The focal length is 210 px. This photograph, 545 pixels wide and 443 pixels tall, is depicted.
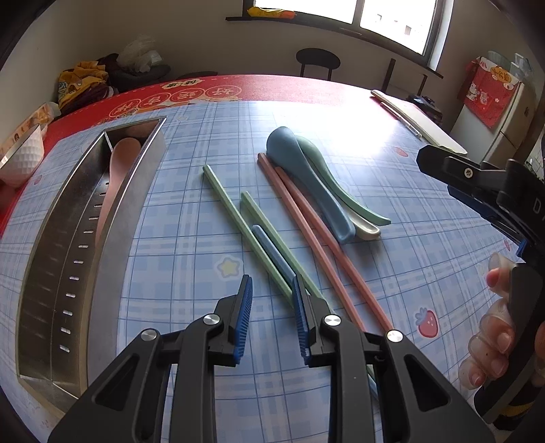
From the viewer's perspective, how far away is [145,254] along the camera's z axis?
0.460ft

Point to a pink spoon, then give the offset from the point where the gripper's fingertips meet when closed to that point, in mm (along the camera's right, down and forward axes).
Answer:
(118, 174), offset (-159, -89, 40)

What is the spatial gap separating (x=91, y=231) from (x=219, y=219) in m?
0.13

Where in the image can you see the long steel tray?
(85, 245)

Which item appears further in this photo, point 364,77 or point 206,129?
point 364,77

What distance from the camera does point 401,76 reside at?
0.96 meters

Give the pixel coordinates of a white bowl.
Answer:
(20, 157)

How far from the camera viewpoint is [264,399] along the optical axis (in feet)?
0.30

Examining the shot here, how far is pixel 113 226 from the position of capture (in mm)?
111

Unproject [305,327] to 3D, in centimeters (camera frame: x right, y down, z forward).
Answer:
(1.3, 3.8, 7.2)

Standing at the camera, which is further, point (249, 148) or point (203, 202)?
point (249, 148)

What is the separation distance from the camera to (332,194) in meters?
0.18

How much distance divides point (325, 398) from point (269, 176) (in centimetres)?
18.8

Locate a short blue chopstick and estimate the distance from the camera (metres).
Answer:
[273, 252], 0.146 metres

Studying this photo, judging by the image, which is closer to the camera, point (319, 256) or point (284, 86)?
point (319, 256)

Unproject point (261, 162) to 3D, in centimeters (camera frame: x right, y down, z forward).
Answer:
(-1.0, -6.4, 20.5)

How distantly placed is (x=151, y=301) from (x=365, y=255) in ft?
0.54

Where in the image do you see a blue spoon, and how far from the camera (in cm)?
(307,181), 18.4 cm

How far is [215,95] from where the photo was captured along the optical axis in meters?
0.33

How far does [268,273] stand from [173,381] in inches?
3.91

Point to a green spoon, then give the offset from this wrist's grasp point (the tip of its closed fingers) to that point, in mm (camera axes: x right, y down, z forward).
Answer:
(344, 194), offset (66, -63, 47)

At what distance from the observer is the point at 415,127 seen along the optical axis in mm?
338

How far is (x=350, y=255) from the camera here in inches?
6.10
